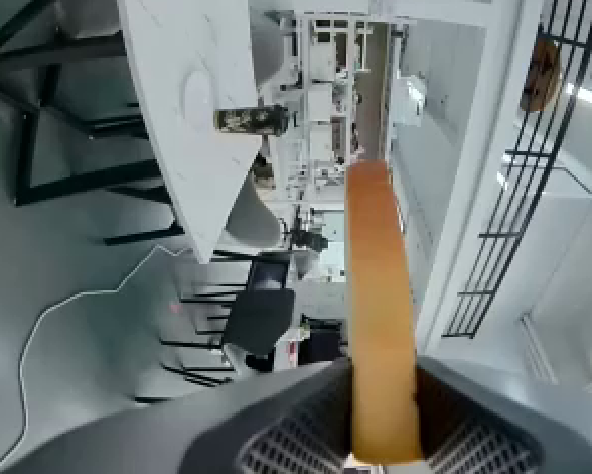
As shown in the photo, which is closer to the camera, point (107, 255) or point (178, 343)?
point (107, 255)

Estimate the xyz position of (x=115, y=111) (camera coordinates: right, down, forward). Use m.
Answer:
(-0.909, -0.580, 1.391)

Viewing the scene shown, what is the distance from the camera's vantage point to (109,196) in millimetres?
1361

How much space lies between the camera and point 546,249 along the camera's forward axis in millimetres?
3460

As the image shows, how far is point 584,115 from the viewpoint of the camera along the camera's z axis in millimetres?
2470

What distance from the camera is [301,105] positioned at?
2.892 meters

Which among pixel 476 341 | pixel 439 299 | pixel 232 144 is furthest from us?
pixel 476 341

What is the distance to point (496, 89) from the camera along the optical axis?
7.055 ft

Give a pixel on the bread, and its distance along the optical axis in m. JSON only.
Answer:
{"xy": [377, 287], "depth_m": 0.107}

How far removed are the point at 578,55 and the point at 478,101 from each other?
4.701 feet

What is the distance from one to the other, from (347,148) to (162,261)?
1.953m

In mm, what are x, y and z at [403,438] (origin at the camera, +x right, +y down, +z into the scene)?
(34, 73, 94)

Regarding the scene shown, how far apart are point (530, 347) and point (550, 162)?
3.454 m

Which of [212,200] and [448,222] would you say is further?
[448,222]

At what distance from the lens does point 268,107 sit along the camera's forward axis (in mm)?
753

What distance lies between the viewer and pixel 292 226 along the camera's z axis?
556.5 cm

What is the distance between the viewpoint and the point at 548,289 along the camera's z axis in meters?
3.900

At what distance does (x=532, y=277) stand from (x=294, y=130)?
13.761 feet
